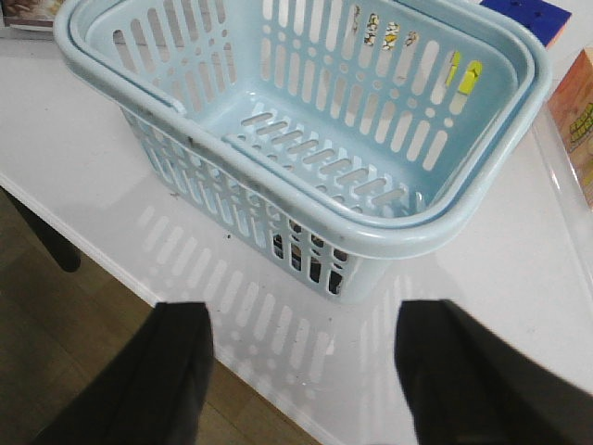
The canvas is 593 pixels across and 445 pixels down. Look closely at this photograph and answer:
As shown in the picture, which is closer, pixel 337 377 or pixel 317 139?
pixel 337 377

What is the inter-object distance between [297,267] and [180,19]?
0.798 feet

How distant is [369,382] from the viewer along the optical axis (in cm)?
37.9

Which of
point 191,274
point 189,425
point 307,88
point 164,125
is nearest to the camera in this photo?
point 189,425

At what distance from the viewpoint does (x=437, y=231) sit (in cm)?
24.1

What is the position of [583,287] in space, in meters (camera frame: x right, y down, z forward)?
(0.271, 0.071, 0.430)

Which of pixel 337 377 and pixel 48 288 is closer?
pixel 337 377

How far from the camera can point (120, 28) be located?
0.361m

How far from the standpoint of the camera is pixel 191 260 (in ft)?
1.413

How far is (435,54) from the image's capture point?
1.281ft

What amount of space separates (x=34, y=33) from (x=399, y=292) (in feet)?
1.807

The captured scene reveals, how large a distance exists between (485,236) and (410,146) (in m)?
0.117

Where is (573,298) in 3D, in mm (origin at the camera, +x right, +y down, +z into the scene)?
(257, 80, 424)

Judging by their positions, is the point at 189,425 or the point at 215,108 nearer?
the point at 189,425

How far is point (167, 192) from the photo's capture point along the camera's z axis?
1.541ft

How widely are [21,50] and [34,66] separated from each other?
0.119ft

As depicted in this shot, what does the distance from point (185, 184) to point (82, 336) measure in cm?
93.9

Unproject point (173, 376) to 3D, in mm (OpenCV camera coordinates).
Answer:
(-21, 29, 81)

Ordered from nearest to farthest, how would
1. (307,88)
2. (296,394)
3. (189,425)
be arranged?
(189,425), (296,394), (307,88)

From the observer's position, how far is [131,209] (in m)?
0.457

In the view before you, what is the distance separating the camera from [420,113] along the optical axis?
420 mm

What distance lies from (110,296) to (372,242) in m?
1.142

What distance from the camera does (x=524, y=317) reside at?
0.413 meters
